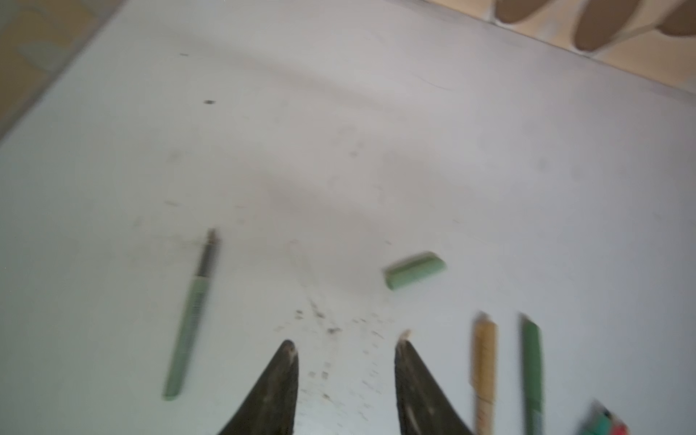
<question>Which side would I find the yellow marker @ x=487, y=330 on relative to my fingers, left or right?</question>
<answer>Right.</answer>
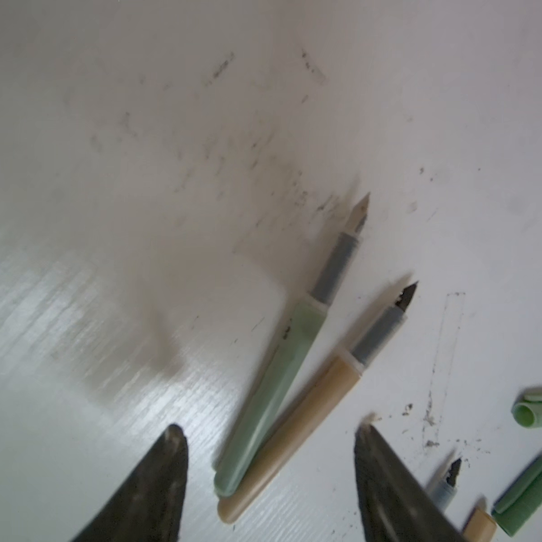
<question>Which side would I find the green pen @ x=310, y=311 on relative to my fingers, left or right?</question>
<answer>Right.</answer>
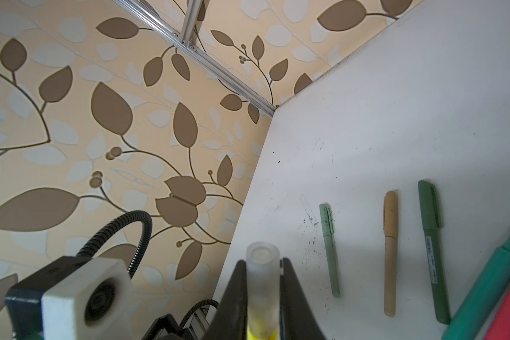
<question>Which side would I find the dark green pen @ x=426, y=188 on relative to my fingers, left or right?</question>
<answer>Right.</answer>
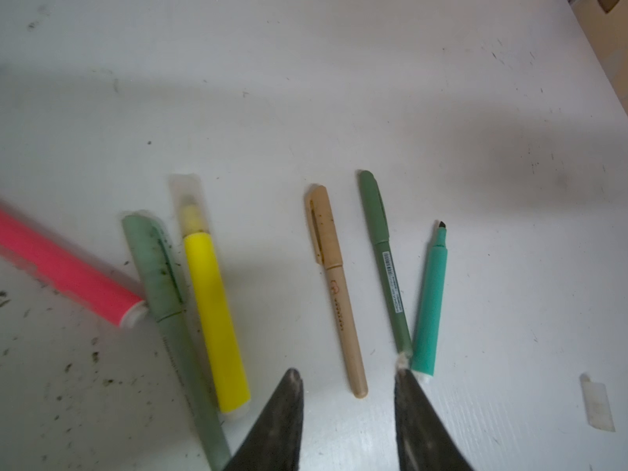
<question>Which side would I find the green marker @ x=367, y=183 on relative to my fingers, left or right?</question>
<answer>Right.</answer>
